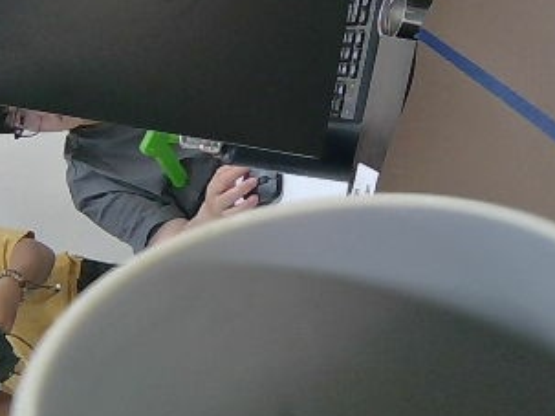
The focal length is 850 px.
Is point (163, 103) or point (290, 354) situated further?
point (163, 103)

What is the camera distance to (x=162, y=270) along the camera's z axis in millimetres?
125

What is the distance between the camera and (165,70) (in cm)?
70.3

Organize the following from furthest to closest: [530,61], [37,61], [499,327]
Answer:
1. [37,61]
2. [530,61]
3. [499,327]

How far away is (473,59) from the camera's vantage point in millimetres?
603

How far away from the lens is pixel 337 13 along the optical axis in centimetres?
75.6

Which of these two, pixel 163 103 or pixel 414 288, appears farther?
pixel 163 103

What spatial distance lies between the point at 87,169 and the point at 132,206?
0.119 metres

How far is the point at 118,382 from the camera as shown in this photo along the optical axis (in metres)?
0.121

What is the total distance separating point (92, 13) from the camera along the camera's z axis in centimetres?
67.4

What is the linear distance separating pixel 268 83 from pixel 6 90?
217mm

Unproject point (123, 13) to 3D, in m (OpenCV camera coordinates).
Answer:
(-0.124, -0.156, 0.683)

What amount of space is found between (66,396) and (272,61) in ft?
2.116

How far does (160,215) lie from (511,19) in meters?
1.126

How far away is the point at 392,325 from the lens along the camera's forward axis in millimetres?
136

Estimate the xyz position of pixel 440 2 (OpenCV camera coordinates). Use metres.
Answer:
(0.127, -0.160, 0.654)

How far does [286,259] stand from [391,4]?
0.778 meters

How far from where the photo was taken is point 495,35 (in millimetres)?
580

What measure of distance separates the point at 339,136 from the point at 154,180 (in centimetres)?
77.6

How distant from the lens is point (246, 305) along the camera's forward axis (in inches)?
5.27

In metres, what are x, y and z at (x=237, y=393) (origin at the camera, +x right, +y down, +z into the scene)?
(-0.006, 0.030, 0.137)

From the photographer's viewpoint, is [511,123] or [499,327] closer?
[499,327]

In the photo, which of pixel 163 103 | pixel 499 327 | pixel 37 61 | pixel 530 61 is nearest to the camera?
pixel 499 327
